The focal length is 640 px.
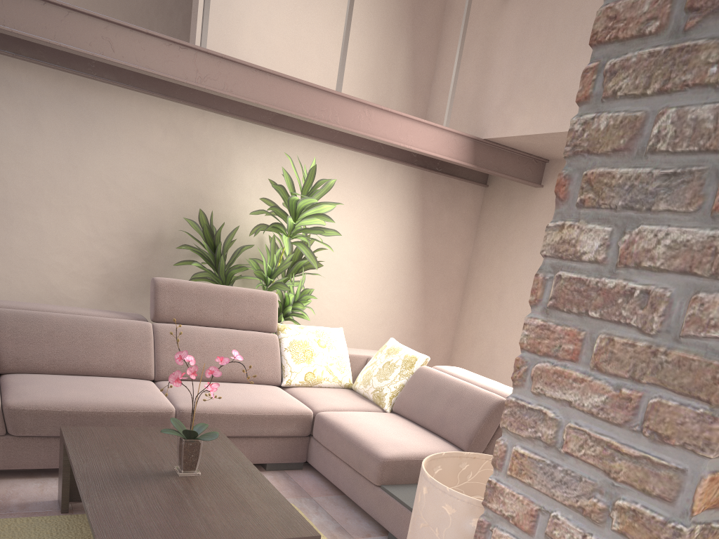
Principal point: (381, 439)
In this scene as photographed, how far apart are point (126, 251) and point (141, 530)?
10.0 feet

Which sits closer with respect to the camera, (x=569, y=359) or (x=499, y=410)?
(x=569, y=359)

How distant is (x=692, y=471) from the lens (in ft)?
2.80

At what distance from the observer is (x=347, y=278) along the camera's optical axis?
532 cm

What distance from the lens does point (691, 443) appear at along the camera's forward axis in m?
0.85

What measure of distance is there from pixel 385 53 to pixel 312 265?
181 centimetres

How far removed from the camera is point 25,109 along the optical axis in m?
3.87

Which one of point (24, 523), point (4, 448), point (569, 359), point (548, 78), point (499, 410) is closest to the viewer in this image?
point (569, 359)

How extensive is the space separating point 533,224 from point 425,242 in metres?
0.94

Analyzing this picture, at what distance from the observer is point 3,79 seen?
3.78 meters

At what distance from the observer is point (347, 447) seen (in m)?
3.34

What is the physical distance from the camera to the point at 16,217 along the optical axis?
4030 mm

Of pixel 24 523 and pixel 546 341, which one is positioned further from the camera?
pixel 24 523

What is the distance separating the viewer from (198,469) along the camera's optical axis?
2573 mm

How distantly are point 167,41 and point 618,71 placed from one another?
3432mm

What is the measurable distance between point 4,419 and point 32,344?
1.98 feet

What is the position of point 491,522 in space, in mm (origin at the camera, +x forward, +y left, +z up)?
(1192, -206, -156)

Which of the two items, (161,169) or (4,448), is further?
(161,169)

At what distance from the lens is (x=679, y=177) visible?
87cm

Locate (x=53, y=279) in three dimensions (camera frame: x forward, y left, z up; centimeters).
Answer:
(424, 219, 107)

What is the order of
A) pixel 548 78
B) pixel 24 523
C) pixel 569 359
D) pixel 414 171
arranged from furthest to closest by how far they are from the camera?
1. pixel 414 171
2. pixel 548 78
3. pixel 24 523
4. pixel 569 359

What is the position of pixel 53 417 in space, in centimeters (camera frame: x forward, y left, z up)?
(298, 153, 10)

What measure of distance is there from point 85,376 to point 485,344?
11.2 ft
